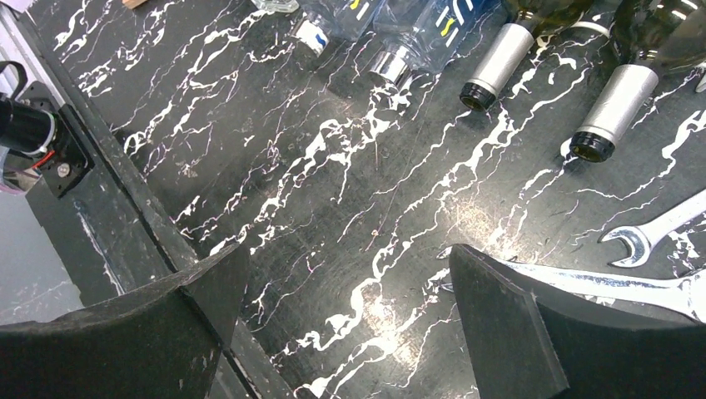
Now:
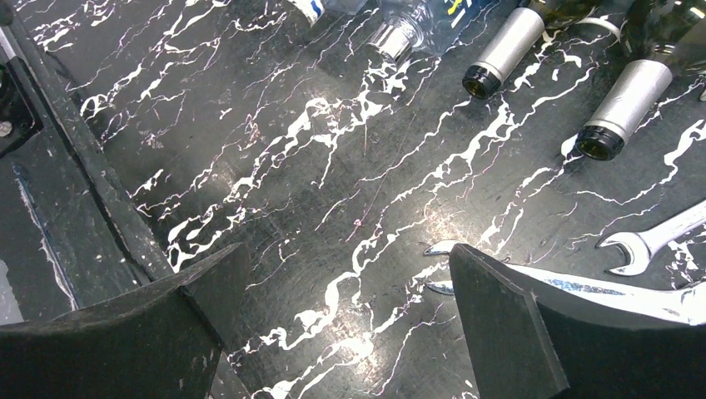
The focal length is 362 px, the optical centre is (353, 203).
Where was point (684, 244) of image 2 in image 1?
[685, 234]
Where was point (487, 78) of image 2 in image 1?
[481, 94]
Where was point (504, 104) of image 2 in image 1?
[504, 111]
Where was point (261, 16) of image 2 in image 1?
[272, 46]
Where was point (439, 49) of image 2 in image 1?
[436, 66]
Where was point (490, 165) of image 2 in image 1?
[494, 170]
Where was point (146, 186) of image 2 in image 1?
[187, 212]
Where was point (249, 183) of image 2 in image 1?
[275, 203]
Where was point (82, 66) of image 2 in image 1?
[121, 108]
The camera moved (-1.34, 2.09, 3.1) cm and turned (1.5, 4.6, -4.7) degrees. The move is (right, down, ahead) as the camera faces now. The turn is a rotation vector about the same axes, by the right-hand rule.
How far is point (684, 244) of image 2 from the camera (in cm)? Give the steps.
Match in image 1: (685, 234)
Lens distortion: small
Corrected for the turn = (685, 234) rotated by (-1.5, -4.6, 4.7) degrees = (632, 266)
Disparity in x = 632 − 684 = -52 px
Pixels from centre = 632 − 353 = 279 px
Depth = (focal length × move right − pixels from centre × move ahead) / disparity = (362 × (-1.34) − 279 × 3.1) / (-52) = (-485.08 − 864.9) / (-52) = -1349.98 / (-52) = 26.0 cm
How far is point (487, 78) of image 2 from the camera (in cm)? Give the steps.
Match in image 1: (481, 94)
Lens distortion: small
Corrected for the turn = (481, 94) rotated by (-1.5, -4.6, 4.7) degrees = (456, 116)
Disparity in y = 116 − 78 = 38 px
Pixels from centre = 116 − 203 = -87 px
Depth = (focal length × move down − pixels from centre × move ahead) / disparity = (362 × 2.09 − (-87) × 3.1) / 38 = (756.58 − (-269.7)) / 38 = 1026.28 / 38 = 27.0 cm
